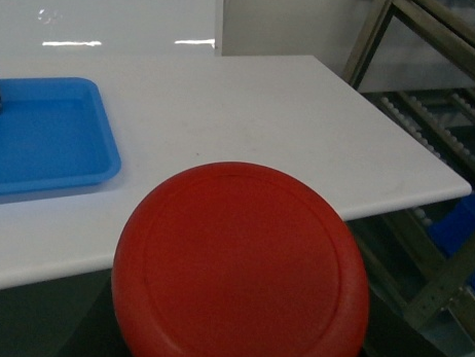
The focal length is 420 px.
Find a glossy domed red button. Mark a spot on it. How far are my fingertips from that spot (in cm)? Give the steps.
Where the fingertips would meet: at (219, 223), depth ≈ 10.0 cm
Glossy domed red button: at (239, 270), depth ≈ 6.7 cm
Forward = object depth − fingertip depth = 6.7 − 10.0 = -3.3 cm
Right of the fingertips ≈ 0.0 cm
Down from the fingertips ≈ 0.0 cm
Straight-line distance = √(forward² + right² + down²) = √((-3.3)² + 0.0² + 0.0²) = 3.3 cm
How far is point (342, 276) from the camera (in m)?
0.063
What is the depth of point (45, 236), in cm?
48.4
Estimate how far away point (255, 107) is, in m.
0.805
